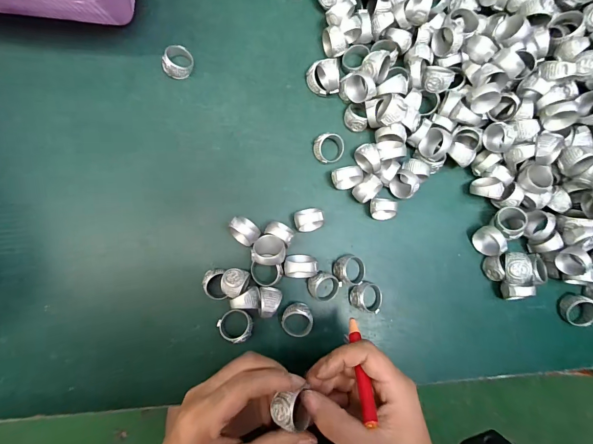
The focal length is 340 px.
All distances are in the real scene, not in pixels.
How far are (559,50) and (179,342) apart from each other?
397 millimetres

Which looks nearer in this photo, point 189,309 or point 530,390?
point 189,309

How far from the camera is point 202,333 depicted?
275 millimetres

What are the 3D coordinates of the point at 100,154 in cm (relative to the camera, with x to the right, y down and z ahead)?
(-16.5, -5.7, 28.4)

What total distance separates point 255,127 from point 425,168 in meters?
0.152

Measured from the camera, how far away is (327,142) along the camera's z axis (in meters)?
0.300

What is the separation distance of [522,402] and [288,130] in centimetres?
120.0

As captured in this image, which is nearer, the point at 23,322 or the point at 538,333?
the point at 23,322

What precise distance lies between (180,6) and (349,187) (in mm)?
221

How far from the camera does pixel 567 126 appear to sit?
27.6 centimetres

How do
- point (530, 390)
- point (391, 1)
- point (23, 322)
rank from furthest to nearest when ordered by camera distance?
1. point (530, 390)
2. point (391, 1)
3. point (23, 322)

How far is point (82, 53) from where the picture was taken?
0.295m

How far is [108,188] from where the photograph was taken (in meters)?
0.281

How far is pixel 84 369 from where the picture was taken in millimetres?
272

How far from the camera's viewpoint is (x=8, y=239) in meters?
0.269

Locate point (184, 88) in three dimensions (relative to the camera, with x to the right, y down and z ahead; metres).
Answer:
(-0.098, -0.117, 0.294)

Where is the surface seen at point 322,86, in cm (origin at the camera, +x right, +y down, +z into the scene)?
(2.3, -12.0, 29.5)

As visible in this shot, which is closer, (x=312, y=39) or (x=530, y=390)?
(x=312, y=39)

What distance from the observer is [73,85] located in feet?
0.953

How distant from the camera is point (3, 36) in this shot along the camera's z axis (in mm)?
289

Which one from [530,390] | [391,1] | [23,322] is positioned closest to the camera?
[23,322]

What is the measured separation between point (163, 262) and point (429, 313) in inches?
9.24
